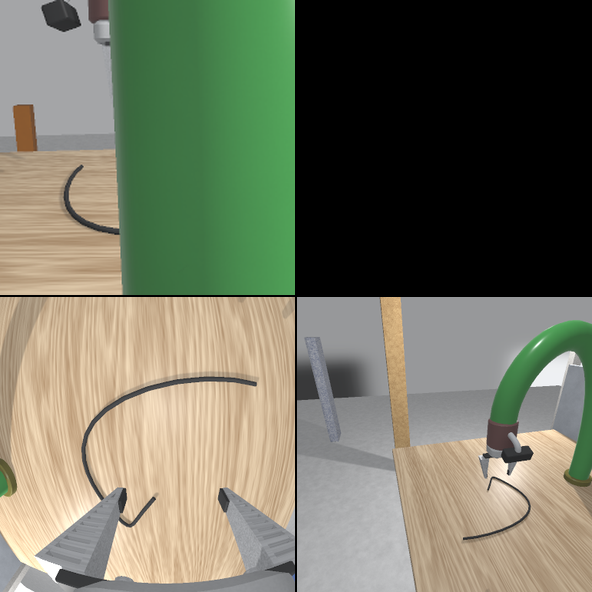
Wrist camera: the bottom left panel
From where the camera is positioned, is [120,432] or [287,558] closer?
[287,558]

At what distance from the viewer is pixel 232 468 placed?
222mm

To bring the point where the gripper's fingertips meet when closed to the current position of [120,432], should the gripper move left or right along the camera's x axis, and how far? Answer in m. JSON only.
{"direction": "left", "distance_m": 0.053}

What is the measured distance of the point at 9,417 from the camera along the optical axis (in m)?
0.242

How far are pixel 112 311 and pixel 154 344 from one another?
83 mm

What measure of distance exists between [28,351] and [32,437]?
15.1cm

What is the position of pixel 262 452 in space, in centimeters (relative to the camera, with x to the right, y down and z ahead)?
(17.3, 1.2, 21.0)

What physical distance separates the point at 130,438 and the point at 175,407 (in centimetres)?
7.3

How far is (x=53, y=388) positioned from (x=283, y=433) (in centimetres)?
36.1

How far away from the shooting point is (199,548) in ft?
0.909

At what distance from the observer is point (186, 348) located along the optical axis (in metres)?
0.184

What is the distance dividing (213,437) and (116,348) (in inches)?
6.99

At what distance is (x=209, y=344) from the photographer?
0.586 feet

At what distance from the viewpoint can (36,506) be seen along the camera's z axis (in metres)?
0.295

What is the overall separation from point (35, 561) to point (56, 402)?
0.575m

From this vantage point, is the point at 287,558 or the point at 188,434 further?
the point at 188,434

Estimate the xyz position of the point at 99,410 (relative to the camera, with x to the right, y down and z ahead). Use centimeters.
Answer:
(-6.6, -4.7, 22.0)

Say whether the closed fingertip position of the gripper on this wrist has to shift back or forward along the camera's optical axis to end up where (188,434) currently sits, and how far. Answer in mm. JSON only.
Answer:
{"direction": "forward", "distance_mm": 111}

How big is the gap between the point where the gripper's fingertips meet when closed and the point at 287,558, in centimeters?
7.8

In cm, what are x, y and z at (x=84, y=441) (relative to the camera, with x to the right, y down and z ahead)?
(-9.0, -0.5, 22.9)

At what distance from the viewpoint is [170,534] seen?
0.271 m

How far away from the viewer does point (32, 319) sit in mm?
185

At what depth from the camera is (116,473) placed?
24.4 centimetres
